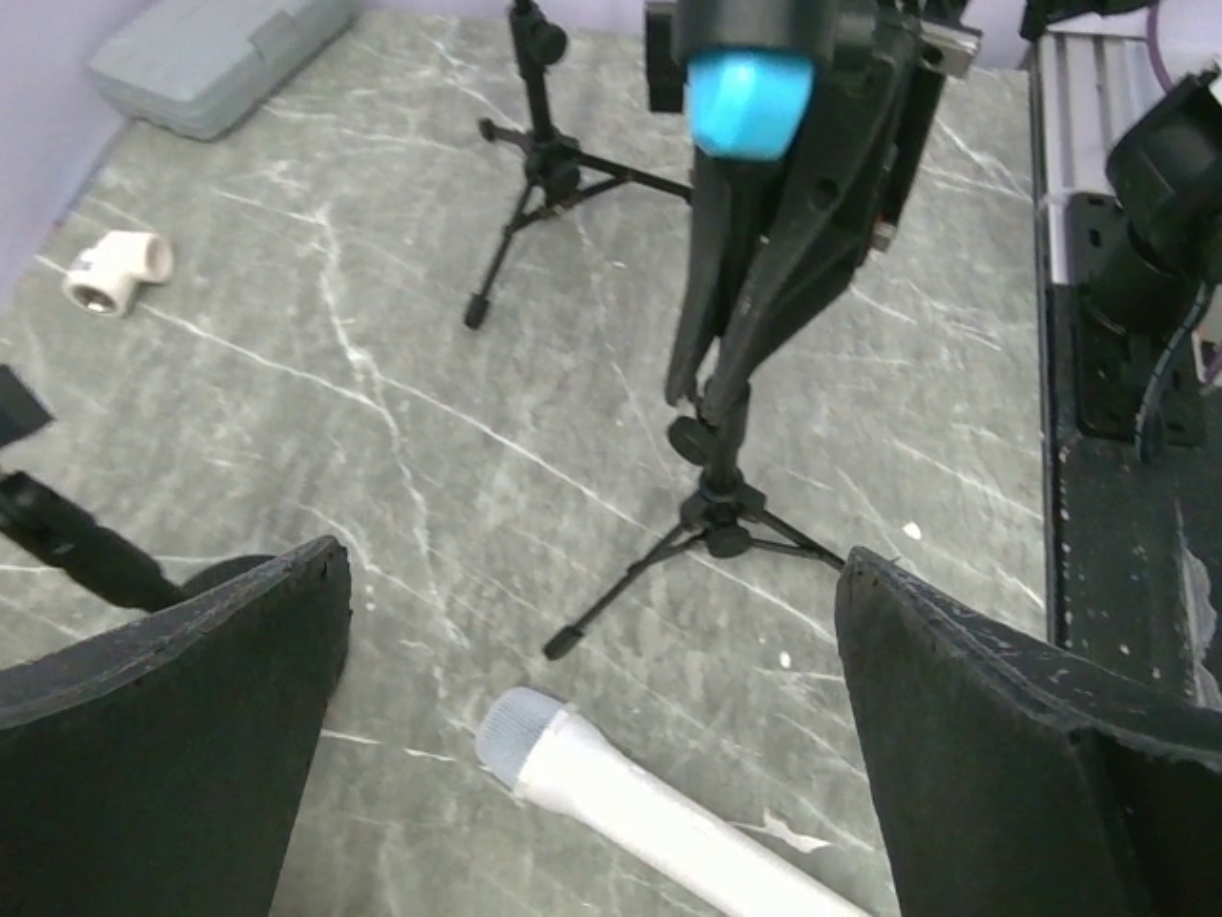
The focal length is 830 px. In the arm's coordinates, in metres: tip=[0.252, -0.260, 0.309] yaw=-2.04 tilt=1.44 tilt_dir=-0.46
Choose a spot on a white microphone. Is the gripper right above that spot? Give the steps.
White microphone: pixel (547, 753)
Where the gripper would land: (656, 805)
Gap right in the picture ≈ -0.048 m
Gap up in the picture ≈ 0.019 m
Picture right, in the arm's axes = (cos(yaw), sin(yaw)) = (cos(-2.04), sin(-2.04)) = (-0.452, -0.892)
Picture up, in the arm's axes = (-sin(yaw), cos(yaw)) = (0.892, -0.452)
Move = gap right × picture right + gap up × picture up = -0.048 × (-0.452, -0.892) + 0.019 × (0.892, -0.452) = (0.039, 0.034) m
Goal = tip + move = (0.252, -0.260) + (0.039, 0.034) = (0.291, -0.226) m
Length of the move = √(0.039² + 0.034²) = 0.052 m
Lined up (within 0.02 m)? 0.052 ≥ 0.02, so no
